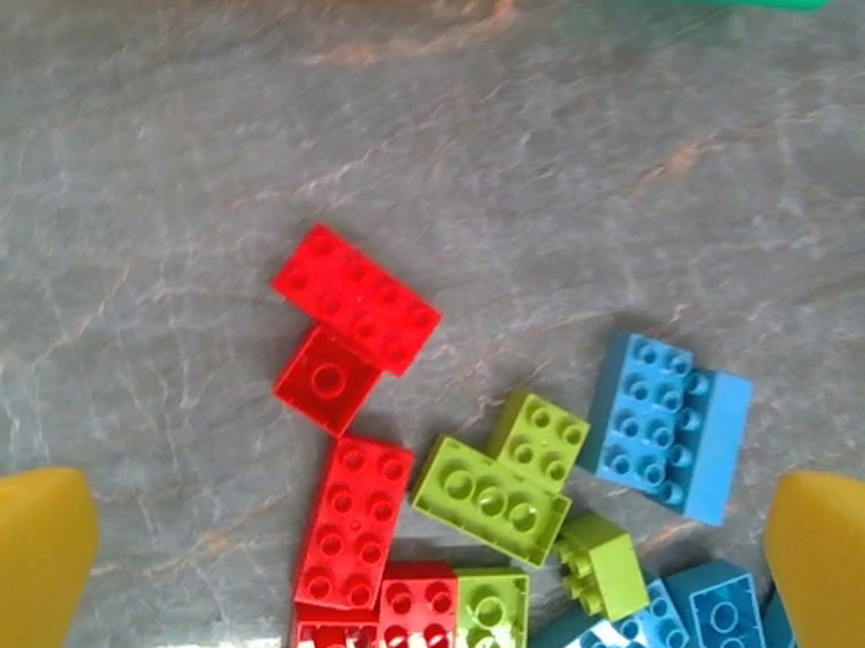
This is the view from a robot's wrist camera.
Putting the red lego at column 327, row 277 into the spot the blue lego at column 634, row 415 currently occupies means moving it which way in the image, left or right?
Answer: right
As a shutter curtain closes across the frame starting from the left, which is hidden last, the red lego at column 327, row 277 or the blue lego at column 634, row 415?
Answer: the blue lego
Would a line sliding down from the top of the photo reach the red lego at column 327, row 277 before the blue lego at column 634, row 415?
Answer: yes
